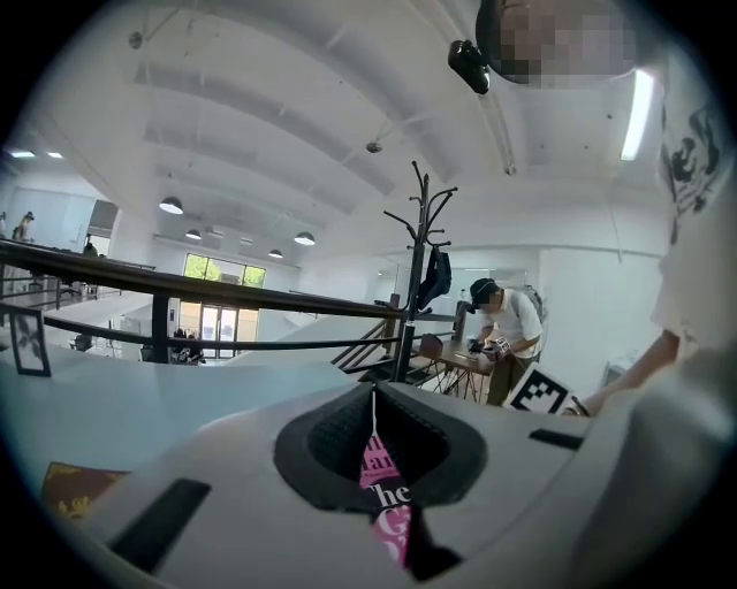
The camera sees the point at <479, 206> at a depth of 241 cm.
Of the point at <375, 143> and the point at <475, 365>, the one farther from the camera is the point at <375, 143>.
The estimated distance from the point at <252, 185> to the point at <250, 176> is 37 cm.
